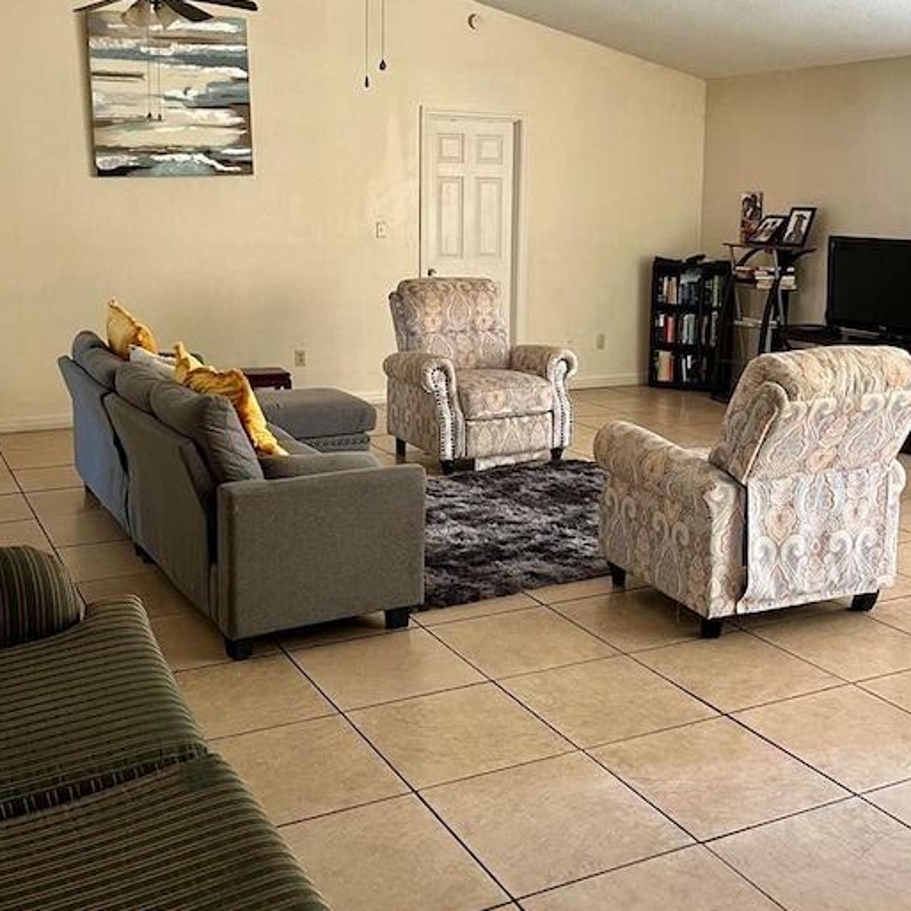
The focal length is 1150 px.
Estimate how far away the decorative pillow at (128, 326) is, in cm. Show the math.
Edges: (106, 312), (158, 353)
Actual size ≈ 31.1 cm
Size in the image = √((158 - 106)² + (353 - 312)²) = 66 px
Distance from the camera = focal length · actual size / size in the image = 1150 · 31.1 / 66 = 541.9 cm
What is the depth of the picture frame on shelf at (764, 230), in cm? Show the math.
Edges: (745, 242), (789, 216)
Actual size ≈ 38.3 cm
Size in the image = √((789 - 745)² + (242 - 216)²) = 51 px
Distance from the camera = focal length · actual size / size in the image = 1150 · 38.3 / 51 = 863.6 cm
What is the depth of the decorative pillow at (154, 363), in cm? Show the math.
Edges: (128, 357), (174, 369)
Actual size ≈ 20.7 cm
Size in the image = √((174 - 128)² + (369 - 357)²) = 48 px
Distance from the camera = focal length · actual size / size in the image = 1150 · 20.7 / 48 = 495.9 cm
